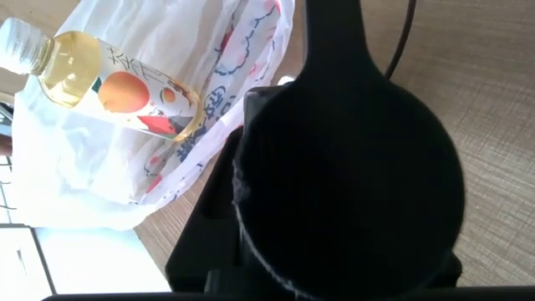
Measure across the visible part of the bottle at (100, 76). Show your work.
Actual size ≈ 6.5 cm
Edge pixels: (87, 113), (112, 46)
Size in the image = √((112 - 87)² + (113 - 46)²) = 72 px
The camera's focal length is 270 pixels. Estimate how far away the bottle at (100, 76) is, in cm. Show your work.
Depth = focal length × actual size / size in the image = 270 × 6.5 / 72 = 24.4 cm
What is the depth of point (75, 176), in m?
0.32
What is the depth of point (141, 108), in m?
0.27
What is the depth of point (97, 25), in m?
0.28
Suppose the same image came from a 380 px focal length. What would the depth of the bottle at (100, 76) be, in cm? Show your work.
Depth = focal length × actual size / size in the image = 380 × 6.5 / 72 = 34.3 cm
